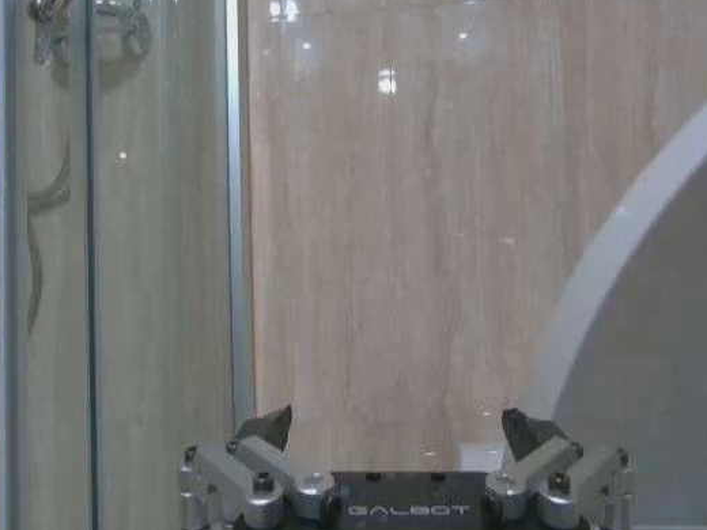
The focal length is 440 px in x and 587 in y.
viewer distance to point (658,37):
784 mm
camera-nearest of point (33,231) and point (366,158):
Point (33,231)
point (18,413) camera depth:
446 mm
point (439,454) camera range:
796 mm
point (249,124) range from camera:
890 mm
